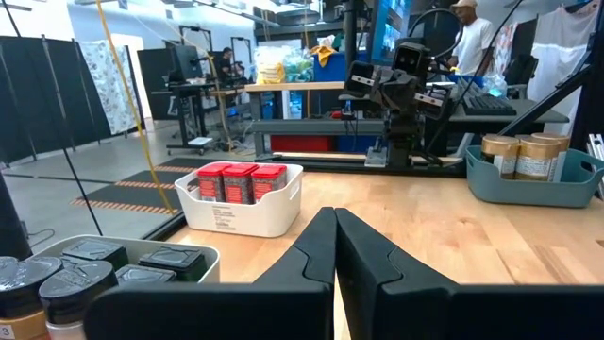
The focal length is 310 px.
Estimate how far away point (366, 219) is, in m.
0.532
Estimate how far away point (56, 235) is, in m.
2.266
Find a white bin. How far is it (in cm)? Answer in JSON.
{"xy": [262, 220], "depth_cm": 47.3}
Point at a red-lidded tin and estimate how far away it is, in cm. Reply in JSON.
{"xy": [210, 173], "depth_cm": 54.2}
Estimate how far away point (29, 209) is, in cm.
275.4
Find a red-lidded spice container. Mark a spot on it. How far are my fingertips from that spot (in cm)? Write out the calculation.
Where the fingertips would meet: at (332, 226), depth: about 11.0 cm
Red-lidded spice container: at (238, 174), depth: about 53.2 cm
Ahead = object depth - fingertip depth = 53.2 - 11.0 = 42.2 cm
Right of the fingertips: about -12.5 cm
Down from the fingertips: about -1.7 cm
Straight-line distance = sqrt(ahead^2 + right^2 + down^2) = sqrt(42.2^2 + (-12.5)^2 + (-1.7)^2) = 44.0 cm
